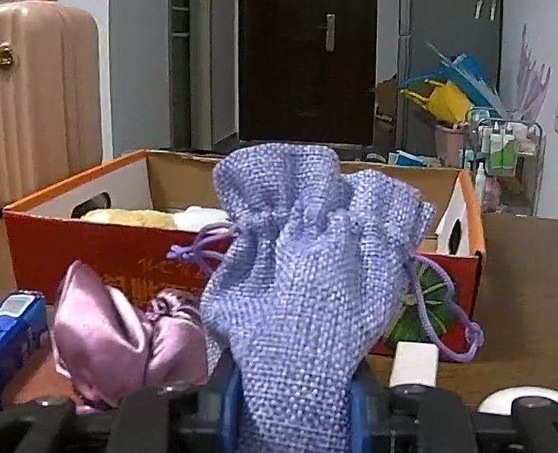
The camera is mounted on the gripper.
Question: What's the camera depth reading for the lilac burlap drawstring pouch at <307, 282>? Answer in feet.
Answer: 0.4

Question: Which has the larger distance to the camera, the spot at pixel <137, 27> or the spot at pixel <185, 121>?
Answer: spot at pixel <185, 121>

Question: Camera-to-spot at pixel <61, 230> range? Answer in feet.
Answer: 1.2

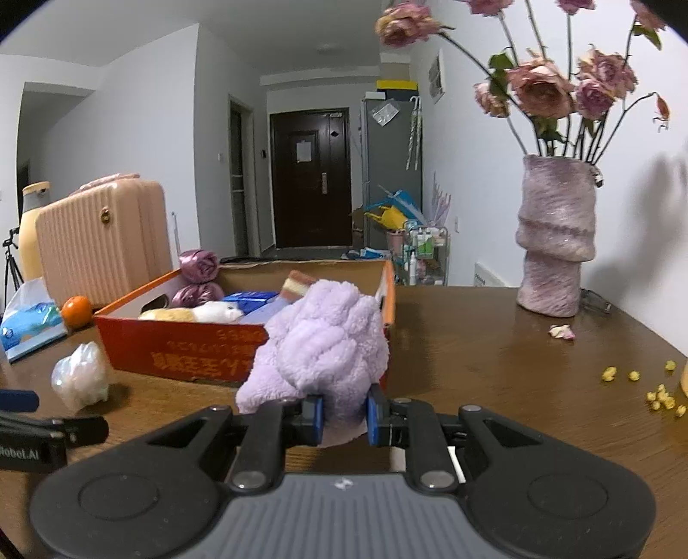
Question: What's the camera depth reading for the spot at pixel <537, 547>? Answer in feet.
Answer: 0.1

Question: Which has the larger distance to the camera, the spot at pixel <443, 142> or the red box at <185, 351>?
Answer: spot at pixel <443, 142>

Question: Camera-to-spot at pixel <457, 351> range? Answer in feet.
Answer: 1.1

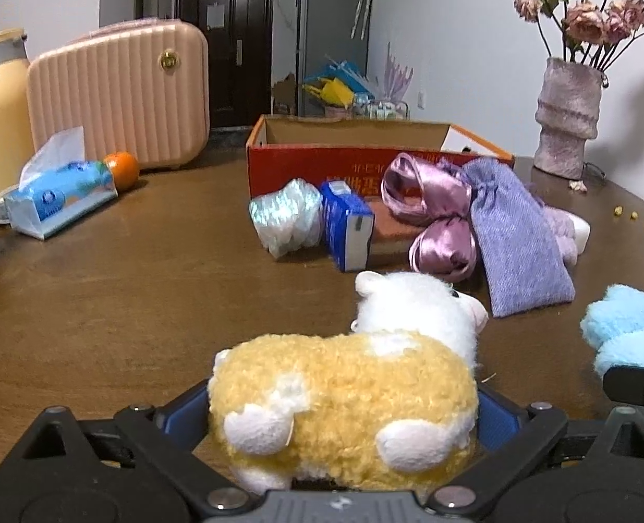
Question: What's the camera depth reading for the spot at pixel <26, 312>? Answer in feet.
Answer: 0.8

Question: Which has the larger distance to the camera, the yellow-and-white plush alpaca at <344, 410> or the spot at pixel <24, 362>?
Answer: spot at pixel <24, 362>

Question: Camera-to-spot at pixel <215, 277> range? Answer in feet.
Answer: 1.0

